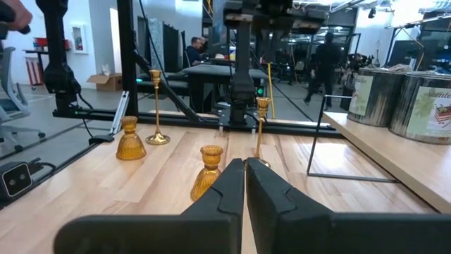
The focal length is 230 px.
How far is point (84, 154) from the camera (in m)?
0.54
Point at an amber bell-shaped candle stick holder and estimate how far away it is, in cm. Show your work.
Pixel: (130, 147)
Opposite edges: (131, 116), (131, 159)
Apparent span = 159 − 116 = 43 px
True span ≈ 10.0 cm
Distance from the camera = focal length × true span ÷ apparent span = 230 × 10.0 ÷ 43 = 53.5 cm
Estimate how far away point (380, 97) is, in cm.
37.0
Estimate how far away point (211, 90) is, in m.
1.31
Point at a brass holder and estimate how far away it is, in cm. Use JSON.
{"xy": [158, 140], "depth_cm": 63.1}
